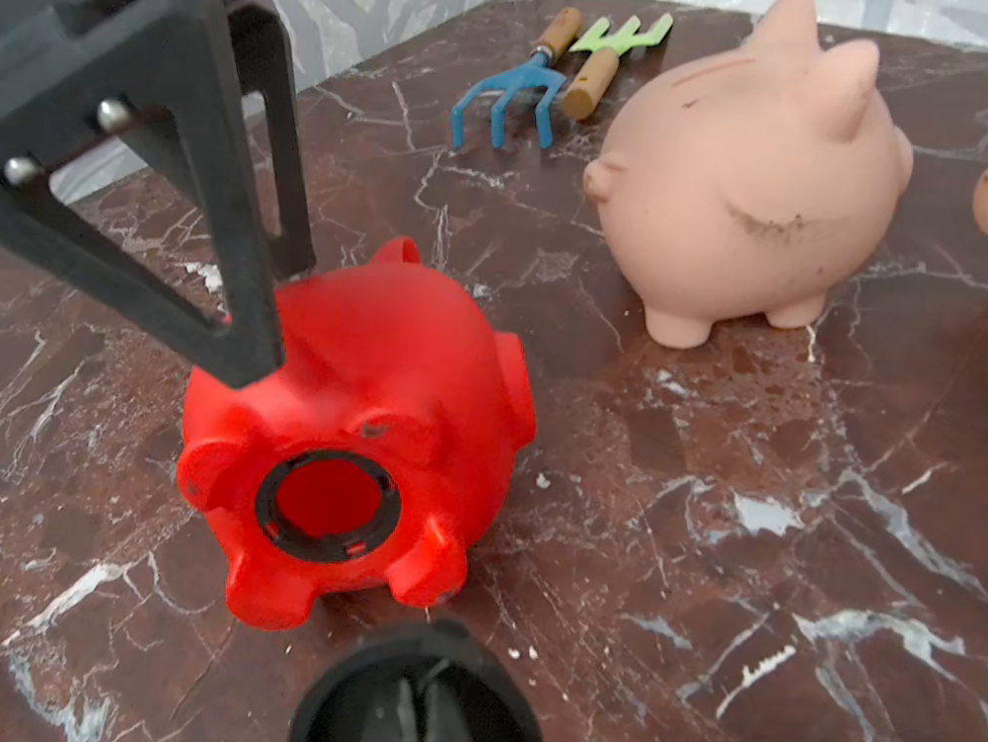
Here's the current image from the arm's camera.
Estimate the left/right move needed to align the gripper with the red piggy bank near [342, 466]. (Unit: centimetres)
It comes to 2.2 centimetres to the left.
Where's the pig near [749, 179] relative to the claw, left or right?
Right!
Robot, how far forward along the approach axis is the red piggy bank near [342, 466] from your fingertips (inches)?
I'd say 3.9 inches.
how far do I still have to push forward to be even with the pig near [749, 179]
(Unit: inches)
7.1 inches from the fingertips.
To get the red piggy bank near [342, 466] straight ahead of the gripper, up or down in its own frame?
Go down.
